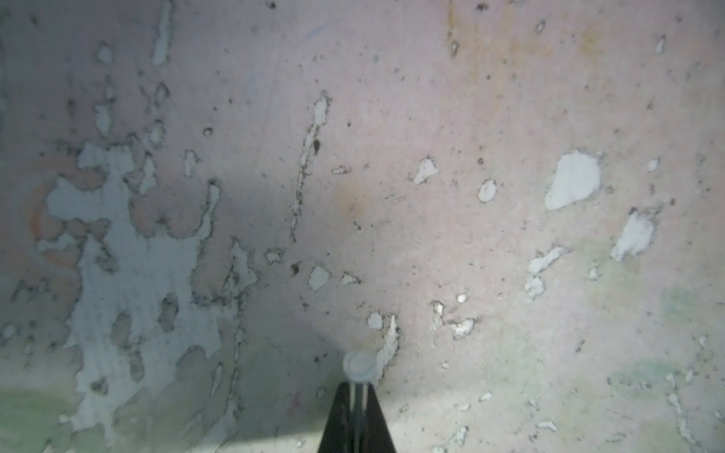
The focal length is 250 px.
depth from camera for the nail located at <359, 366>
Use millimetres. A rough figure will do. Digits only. 91
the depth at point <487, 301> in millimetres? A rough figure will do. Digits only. 93
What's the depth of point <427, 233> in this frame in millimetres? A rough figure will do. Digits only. 86
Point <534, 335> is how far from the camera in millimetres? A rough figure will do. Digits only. 99
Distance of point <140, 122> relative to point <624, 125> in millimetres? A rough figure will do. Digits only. 151
